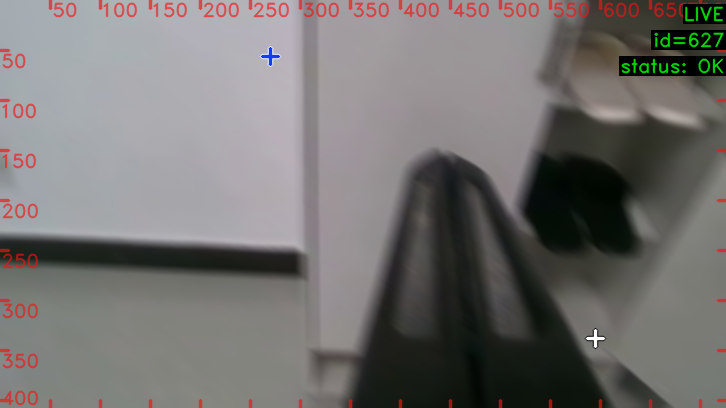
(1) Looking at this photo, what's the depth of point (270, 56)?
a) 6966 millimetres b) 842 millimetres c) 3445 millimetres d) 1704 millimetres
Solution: b
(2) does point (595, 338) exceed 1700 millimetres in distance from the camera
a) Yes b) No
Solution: b
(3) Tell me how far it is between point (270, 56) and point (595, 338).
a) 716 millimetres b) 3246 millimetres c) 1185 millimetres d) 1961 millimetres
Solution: a
